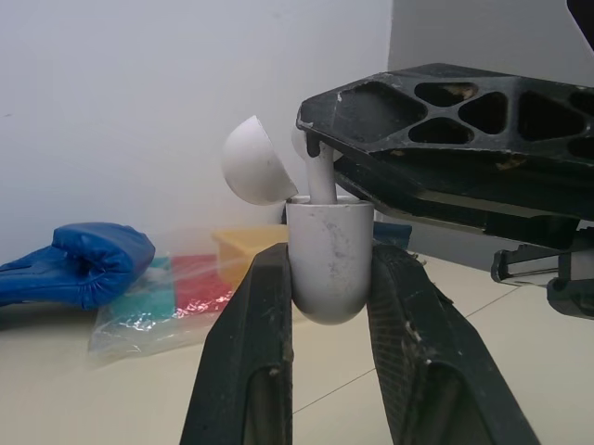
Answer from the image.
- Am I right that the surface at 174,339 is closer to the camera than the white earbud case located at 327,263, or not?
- No
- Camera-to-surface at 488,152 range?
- 6.3 centimeters
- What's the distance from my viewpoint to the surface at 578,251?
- 9.3 centimeters
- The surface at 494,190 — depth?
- 6.8 centimeters
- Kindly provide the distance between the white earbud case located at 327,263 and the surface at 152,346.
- 36.3 centimeters
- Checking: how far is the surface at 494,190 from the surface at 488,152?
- 0.8 centimeters
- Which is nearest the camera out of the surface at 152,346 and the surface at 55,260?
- The surface at 152,346
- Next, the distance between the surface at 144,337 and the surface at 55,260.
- 16.7 centimeters
